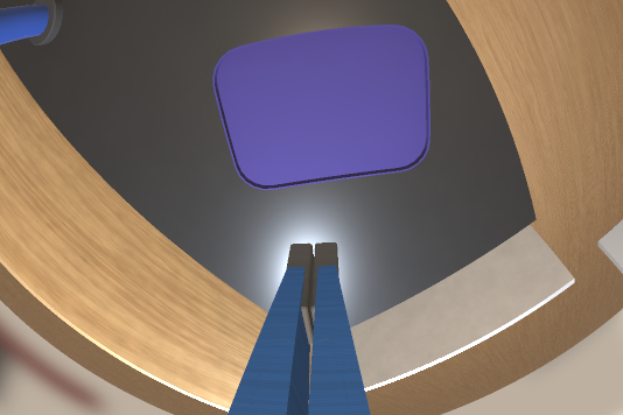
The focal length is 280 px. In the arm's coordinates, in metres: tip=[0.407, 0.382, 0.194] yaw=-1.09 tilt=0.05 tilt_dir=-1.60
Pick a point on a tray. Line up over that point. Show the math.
Tray: at (326, 105)
Spot straight below the gripper: (316, 105)
Offset right in the picture ≈ 0.012 m
Offset up in the picture ≈ -0.001 m
Picture right, in the arm's axes = (cos(yaw), sin(yaw)) = (cos(-1.09), sin(-1.09)) = (0.462, -0.887)
Picture up, in the arm's axes = (-sin(yaw), cos(yaw)) = (0.887, 0.462)
Move = offset right × picture right + offset up × picture up = 0.012 × (0.462, -0.887) + (-0.001) × (0.887, 0.462) = (0.005, -0.011) m
Target = tip + move = (0.407, 0.382) + (0.005, -0.011) = (0.412, 0.371) m
Distance to move = √(0.005² + (-0.011)²) = 0.012 m
Lined up before the move (within 0.02 m)? 0.012 < 0.02, so yes
